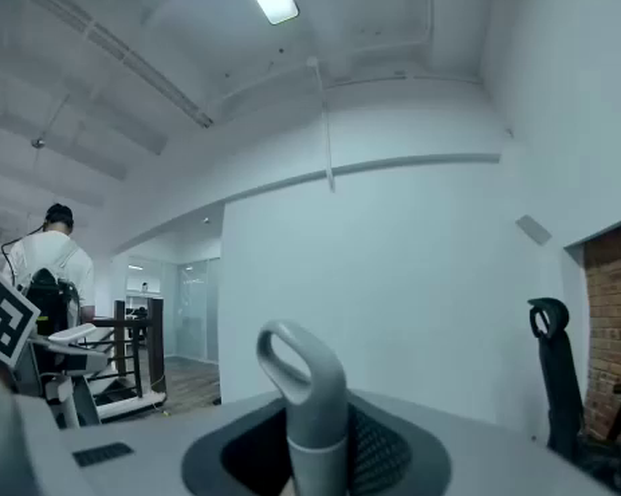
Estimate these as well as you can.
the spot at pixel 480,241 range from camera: 1.01 m
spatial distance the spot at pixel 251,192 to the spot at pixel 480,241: 1.72 m
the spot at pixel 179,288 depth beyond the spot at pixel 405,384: 3.47 m
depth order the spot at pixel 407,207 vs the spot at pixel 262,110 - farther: the spot at pixel 262,110
